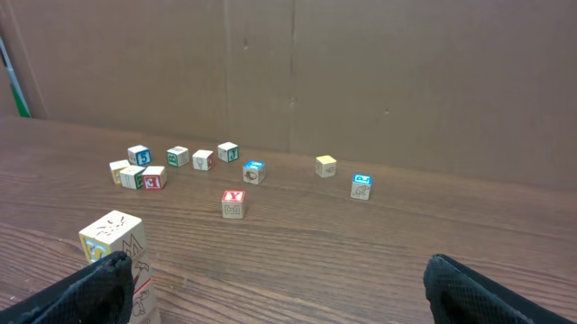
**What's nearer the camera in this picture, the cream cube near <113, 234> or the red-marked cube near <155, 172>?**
Should be the cream cube.

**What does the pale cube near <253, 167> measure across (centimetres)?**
Around 4.0 cm across.

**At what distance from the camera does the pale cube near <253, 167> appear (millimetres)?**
About 509 mm.

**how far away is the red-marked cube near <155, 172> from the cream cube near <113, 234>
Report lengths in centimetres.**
They're about 29.4 cm apart.

